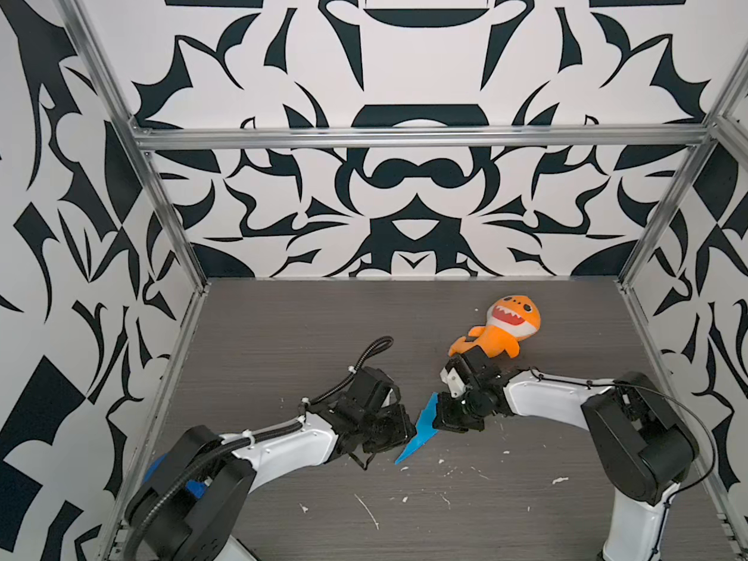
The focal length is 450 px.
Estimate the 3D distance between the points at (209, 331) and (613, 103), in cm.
109.4
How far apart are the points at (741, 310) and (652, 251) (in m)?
0.34
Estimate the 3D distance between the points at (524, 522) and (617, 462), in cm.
38.1
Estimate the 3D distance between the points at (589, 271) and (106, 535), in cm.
130.7
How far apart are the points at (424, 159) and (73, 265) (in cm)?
73.2
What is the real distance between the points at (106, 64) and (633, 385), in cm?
104.9
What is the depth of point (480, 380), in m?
0.79
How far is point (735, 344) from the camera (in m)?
0.89
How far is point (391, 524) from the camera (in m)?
0.84
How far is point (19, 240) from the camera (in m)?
0.68
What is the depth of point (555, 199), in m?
1.11
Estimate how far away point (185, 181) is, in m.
1.05
